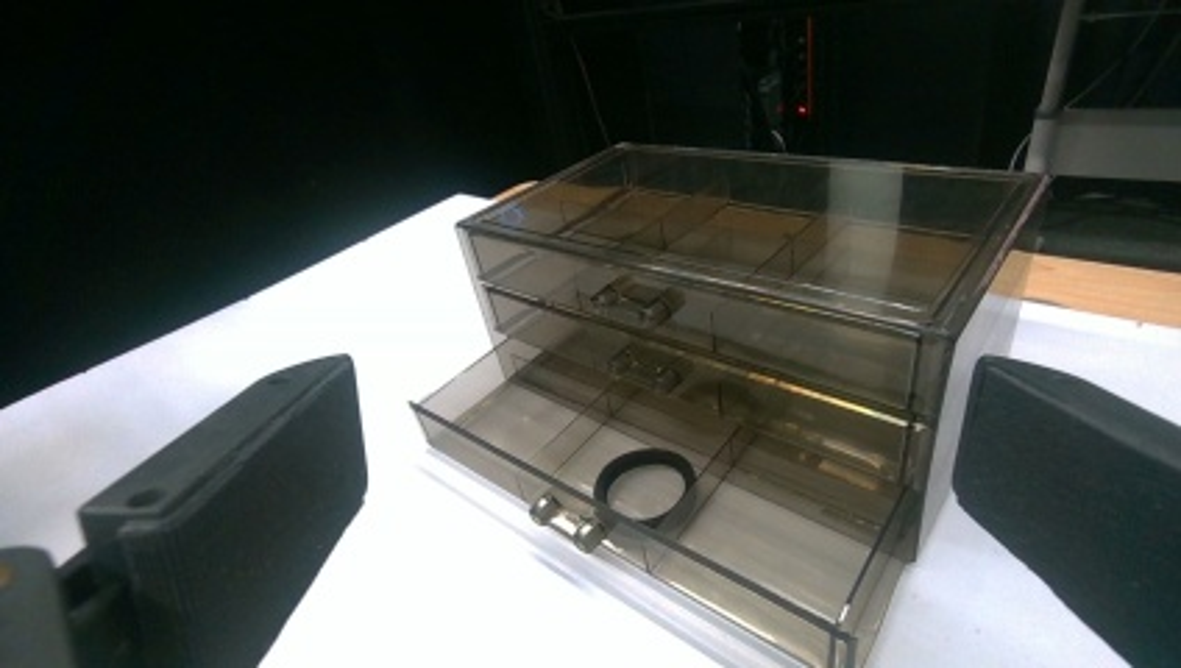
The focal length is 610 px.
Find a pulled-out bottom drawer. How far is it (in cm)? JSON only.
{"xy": [778, 549], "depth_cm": 23.7}
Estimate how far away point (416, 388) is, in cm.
37.7
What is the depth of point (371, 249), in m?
0.579
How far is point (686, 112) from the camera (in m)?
1.746
